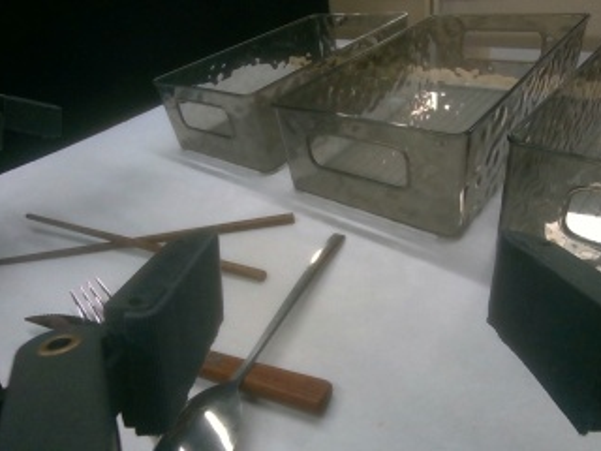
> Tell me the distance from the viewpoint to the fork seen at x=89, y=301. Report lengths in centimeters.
Estimated at 28.5 centimeters.
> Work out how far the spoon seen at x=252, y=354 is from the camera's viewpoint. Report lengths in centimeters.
Roughly 21.2 centimeters from the viewpoint.
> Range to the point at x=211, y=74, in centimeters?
About 47.3 centimeters from the camera.
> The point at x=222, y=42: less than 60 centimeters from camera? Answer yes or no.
No.
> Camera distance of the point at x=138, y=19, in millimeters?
I'd say 859 millimeters.
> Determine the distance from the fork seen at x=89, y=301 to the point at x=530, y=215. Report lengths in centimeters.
Somewhere around 28.4 centimeters.
